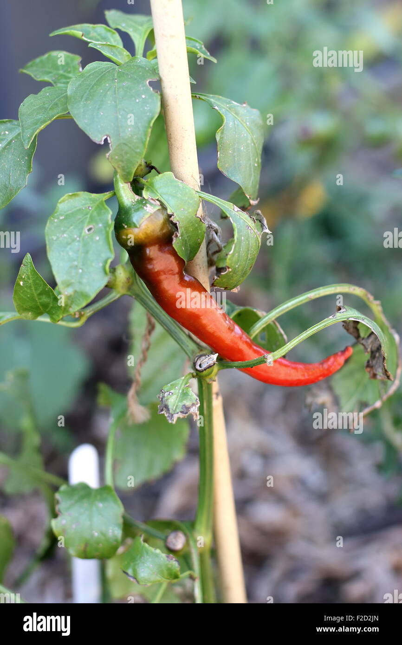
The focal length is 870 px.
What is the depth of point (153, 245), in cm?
30.8
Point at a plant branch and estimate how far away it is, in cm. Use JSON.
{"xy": [315, 296], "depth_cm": 34.0}
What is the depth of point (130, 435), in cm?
45.5
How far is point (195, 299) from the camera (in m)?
0.32
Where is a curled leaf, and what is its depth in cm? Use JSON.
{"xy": [178, 400], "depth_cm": 31.3}
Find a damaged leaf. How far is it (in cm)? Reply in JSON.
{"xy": [116, 109], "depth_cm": 28.9}
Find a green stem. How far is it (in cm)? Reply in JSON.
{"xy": [205, 489], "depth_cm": 36.9}
